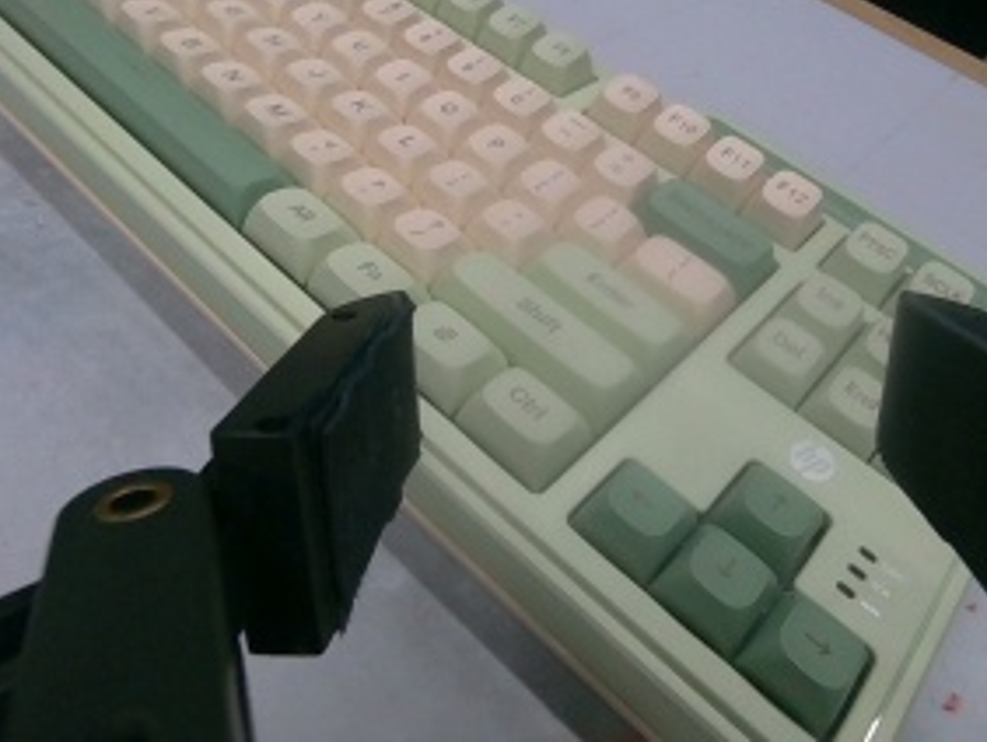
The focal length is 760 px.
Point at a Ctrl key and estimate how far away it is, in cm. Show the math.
Pixel: (523, 421)
Edge pixels: (484, 389), (568, 464)
Span in pixels = sqrt((568 - 484)^2 + (464 - 389)^2) = 113 px
Actual span: about 2.2 cm
Distance from the camera = focal length * actual span / span in pixels = 760 * 2.2 / 113 = 14.8 cm
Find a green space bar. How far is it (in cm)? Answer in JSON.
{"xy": [222, 166], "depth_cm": 17.7}
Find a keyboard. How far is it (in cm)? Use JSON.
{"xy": [337, 124], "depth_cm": 20.0}
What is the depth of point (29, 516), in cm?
14.1
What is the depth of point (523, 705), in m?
0.140
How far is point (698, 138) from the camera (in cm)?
21.6
